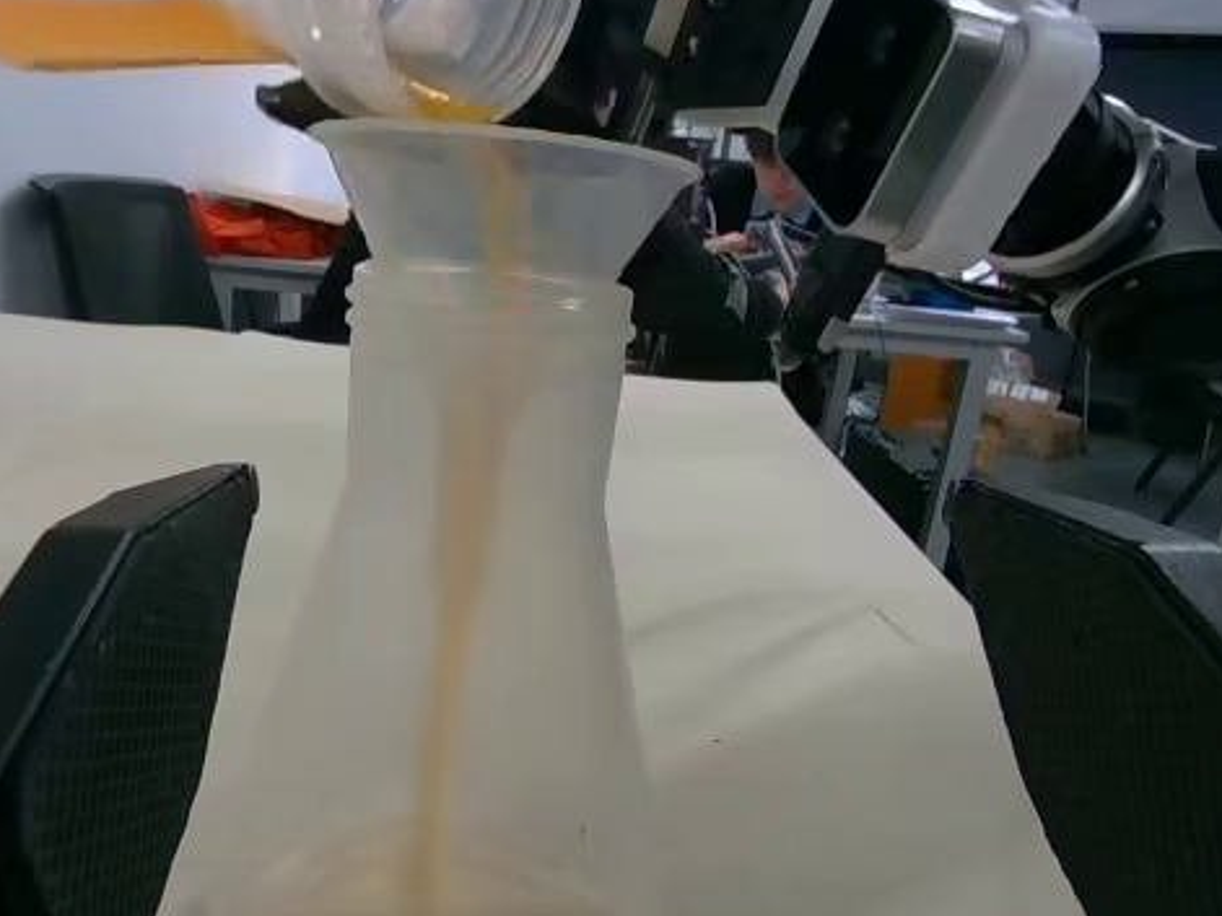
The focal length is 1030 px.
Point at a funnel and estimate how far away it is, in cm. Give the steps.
Location: (507, 198)
Edges: (343, 184), (661, 214)
Span in the image = √((661 − 343)² + (214 − 184)²) = 319 px
Actual span ≈ 4.4 cm
Depth = focal length × actual span ÷ span in the image = 1030 × 4.4 ÷ 319 = 14.2 cm
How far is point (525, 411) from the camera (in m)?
0.14
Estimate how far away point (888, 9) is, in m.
0.18
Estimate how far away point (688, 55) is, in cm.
19.1
